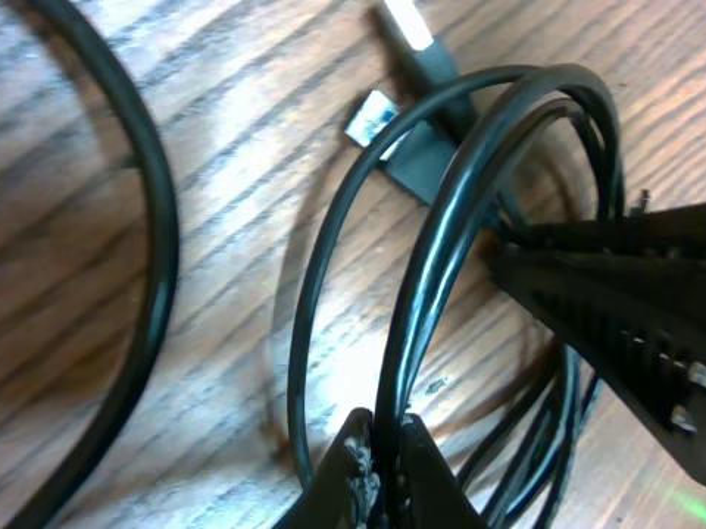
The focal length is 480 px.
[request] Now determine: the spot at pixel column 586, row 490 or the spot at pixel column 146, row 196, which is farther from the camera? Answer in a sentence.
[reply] Of the spot at pixel column 586, row 490 and the spot at pixel column 146, row 196, the more remote from the camera is the spot at pixel column 586, row 490.
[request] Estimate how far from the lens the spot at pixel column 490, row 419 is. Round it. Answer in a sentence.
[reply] The picture puts the spot at pixel column 490, row 419 at a depth of 16 centimeters.
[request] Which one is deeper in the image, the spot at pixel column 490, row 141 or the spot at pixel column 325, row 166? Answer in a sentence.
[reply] Of the two, the spot at pixel column 325, row 166 and the spot at pixel column 490, row 141, the farther is the spot at pixel column 325, row 166.
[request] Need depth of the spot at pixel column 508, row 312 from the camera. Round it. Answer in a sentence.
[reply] The distance between the lens and the spot at pixel column 508, row 312 is 15 centimeters.
